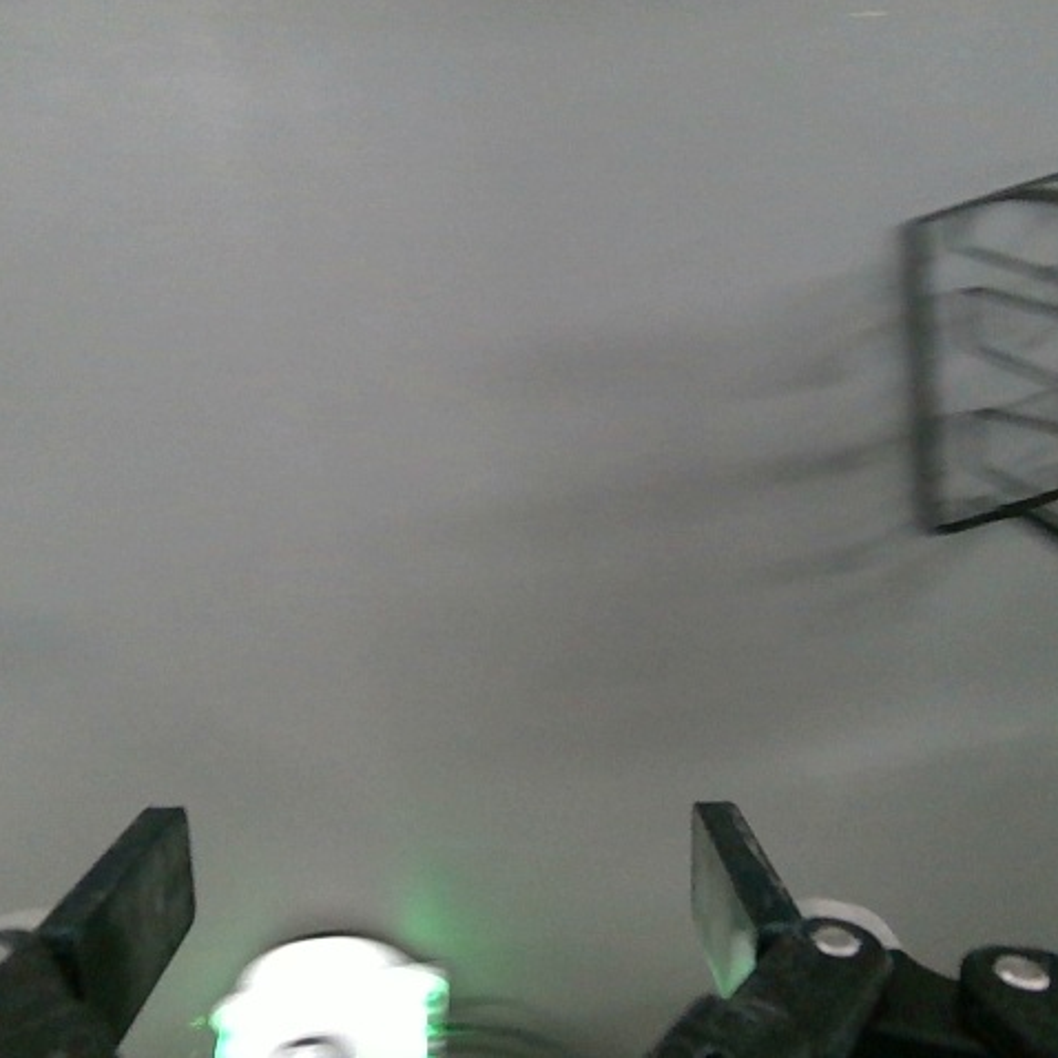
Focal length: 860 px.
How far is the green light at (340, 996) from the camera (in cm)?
74.9
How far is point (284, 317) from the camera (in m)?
0.529
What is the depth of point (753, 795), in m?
0.711
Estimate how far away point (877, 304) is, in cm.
55.9
